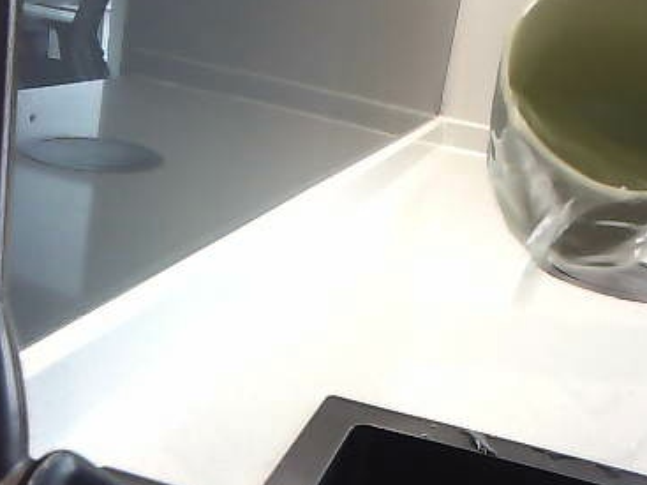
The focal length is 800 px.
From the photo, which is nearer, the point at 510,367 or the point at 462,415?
the point at 462,415

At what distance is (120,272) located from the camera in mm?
501

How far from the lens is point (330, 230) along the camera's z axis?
2.709ft

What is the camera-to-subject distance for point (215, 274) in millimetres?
579

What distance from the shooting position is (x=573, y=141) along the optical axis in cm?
29.1

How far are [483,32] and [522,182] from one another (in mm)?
1097

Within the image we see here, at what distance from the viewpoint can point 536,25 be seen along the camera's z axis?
0.279 metres

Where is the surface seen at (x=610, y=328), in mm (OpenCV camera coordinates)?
(250, 76, 677)

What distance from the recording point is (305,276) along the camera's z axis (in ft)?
2.333

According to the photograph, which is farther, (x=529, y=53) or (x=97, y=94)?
(x=97, y=94)

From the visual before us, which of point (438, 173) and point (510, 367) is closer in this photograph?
point (510, 367)

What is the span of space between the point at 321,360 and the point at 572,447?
17.6 centimetres

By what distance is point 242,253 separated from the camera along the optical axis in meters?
0.618

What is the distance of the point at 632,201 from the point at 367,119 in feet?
2.316

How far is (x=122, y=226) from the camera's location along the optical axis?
0.492 m

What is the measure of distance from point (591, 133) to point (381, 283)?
1.408ft

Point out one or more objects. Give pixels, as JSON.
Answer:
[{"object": "dark round disc", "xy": [616, 276]}]

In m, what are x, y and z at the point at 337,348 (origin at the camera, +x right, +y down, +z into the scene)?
(0.010, 0.075, 0.576)
